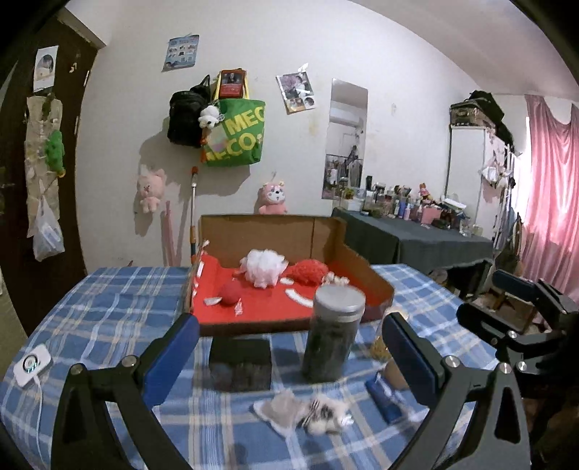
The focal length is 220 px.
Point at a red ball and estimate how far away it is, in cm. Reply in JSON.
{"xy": [230, 294], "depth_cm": 39.4}
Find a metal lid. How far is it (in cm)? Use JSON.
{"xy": [339, 299], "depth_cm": 23.0}
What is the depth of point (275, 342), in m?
0.314
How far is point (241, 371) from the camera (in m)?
0.210
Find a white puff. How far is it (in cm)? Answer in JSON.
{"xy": [264, 268], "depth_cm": 45.5}
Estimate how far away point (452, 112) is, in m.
1.399
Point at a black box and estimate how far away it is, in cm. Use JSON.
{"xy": [241, 363], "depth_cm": 20.6}
